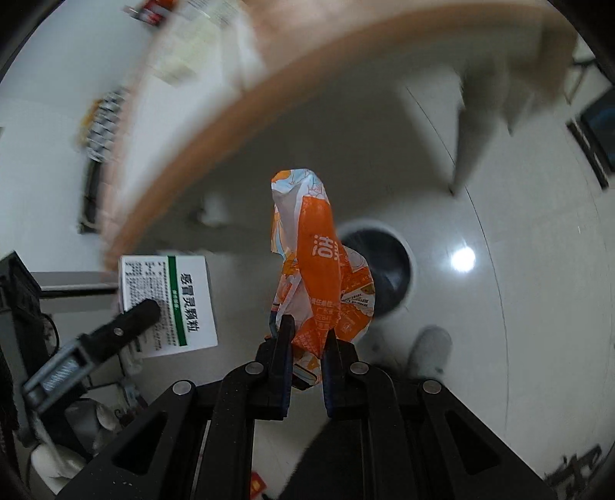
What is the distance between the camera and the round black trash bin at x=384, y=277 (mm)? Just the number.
533
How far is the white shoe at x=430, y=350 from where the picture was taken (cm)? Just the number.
58.7
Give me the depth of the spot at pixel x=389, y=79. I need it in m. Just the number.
0.652
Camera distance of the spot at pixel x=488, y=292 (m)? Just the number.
0.545
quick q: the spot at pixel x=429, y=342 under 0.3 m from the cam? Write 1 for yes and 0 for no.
0
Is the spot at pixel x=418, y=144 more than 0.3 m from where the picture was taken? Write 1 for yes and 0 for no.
1
